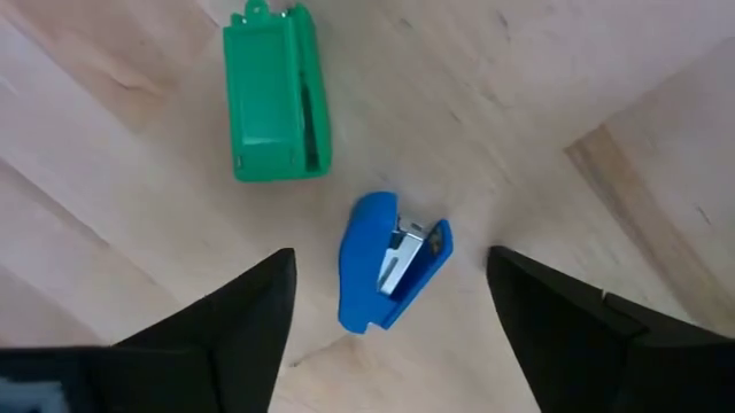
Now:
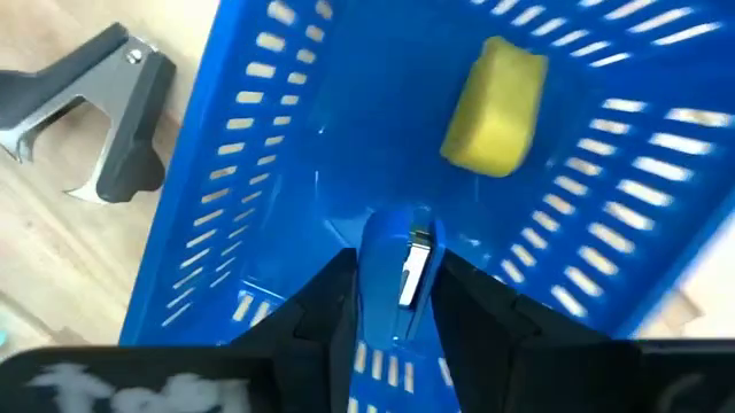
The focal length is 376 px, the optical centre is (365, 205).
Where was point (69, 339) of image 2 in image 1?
out of view
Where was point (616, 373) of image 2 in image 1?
on the gripper
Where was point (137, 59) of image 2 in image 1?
out of view
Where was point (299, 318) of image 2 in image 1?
on the gripper
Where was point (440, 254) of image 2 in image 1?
on the gripper
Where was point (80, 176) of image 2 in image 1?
out of view
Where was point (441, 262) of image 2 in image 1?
on the gripper
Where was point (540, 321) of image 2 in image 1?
on the gripper
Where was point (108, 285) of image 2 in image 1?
out of view
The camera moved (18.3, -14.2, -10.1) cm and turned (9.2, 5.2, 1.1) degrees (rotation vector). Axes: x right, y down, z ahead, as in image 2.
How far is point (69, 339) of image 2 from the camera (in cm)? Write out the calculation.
In image 1: out of view, so can't triangulate
Depth ≈ 16.6 cm
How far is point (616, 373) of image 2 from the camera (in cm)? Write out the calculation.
In image 1: it moves with the camera, so can't triangulate
Depth ≈ 3.9 cm
